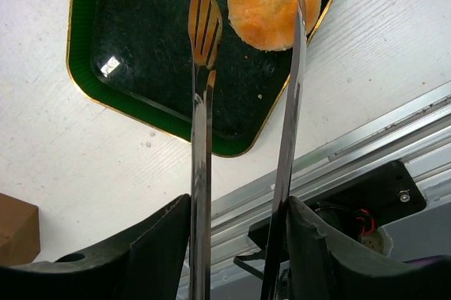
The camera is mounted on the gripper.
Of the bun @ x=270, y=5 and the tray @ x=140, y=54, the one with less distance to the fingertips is the bun.
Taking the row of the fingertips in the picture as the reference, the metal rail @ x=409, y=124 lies above it.
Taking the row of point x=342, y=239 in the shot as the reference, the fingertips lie above it.
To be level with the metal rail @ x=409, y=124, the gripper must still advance 5 inches.
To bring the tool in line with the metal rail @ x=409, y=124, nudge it right.
